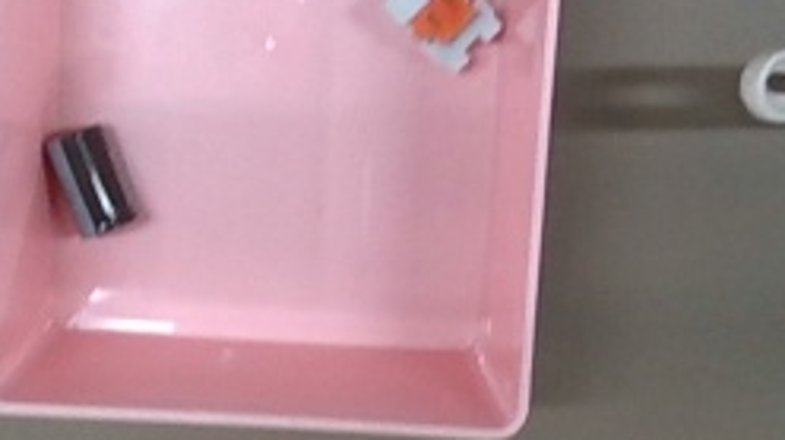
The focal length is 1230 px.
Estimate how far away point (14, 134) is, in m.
0.538
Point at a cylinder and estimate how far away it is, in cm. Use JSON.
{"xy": [90, 178], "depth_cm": 59.1}
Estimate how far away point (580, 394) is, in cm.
63.5
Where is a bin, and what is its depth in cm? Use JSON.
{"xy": [242, 270], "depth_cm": 62.2}
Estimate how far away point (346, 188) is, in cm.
62.0
